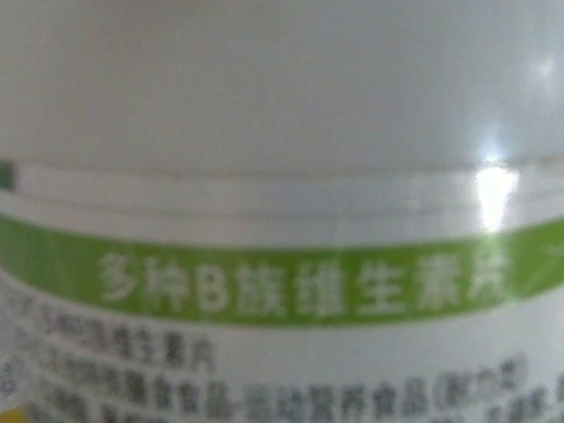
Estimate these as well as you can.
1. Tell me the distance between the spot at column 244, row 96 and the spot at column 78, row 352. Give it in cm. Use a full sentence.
The straight-line distance between the spot at column 244, row 96 and the spot at column 78, row 352 is 2.8cm.
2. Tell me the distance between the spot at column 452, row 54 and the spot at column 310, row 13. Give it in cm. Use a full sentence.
The straight-line distance between the spot at column 452, row 54 and the spot at column 310, row 13 is 1.2cm.
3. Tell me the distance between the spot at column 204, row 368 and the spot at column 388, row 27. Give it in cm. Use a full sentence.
The straight-line distance between the spot at column 204, row 368 and the spot at column 388, row 27 is 3.1cm.
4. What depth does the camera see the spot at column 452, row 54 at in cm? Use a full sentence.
Judging by eye, the spot at column 452, row 54 is 4.2cm from the camera.
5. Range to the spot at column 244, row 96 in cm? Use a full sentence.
From the lens, the spot at column 244, row 96 is about 4.3cm away.
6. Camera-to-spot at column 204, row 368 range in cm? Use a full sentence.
In this image, the depth of the spot at column 204, row 368 is roughly 4.6cm.
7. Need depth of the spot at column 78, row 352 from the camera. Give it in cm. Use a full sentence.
The distance from the camera to the spot at column 78, row 352 is 5.1cm.
